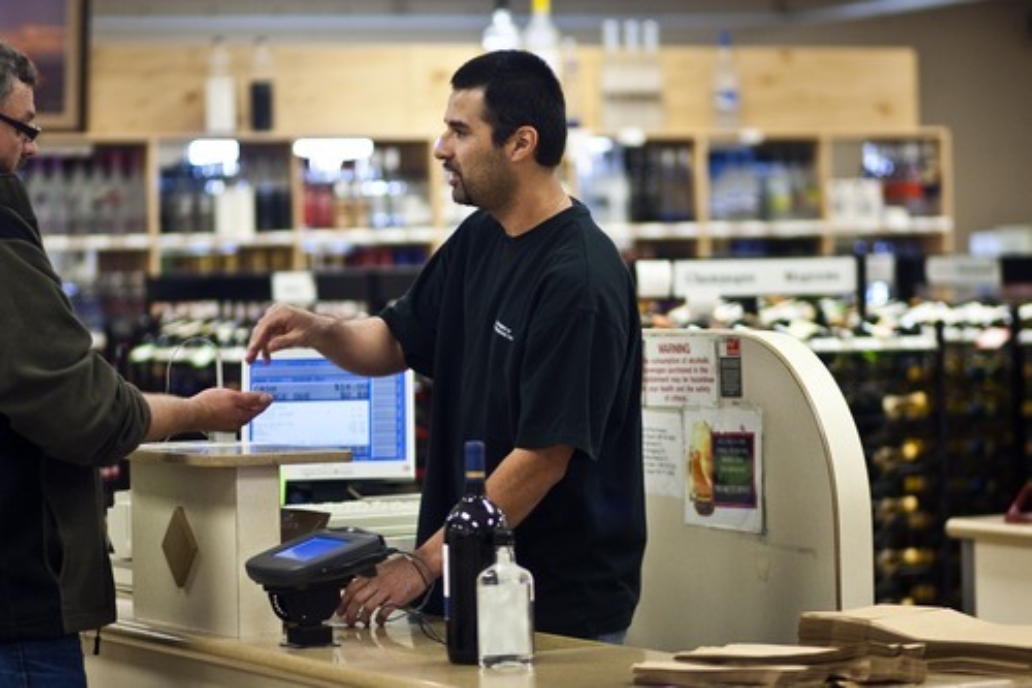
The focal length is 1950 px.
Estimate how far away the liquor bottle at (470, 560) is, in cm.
297.9
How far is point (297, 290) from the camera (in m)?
7.605
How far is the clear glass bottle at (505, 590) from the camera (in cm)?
293.0
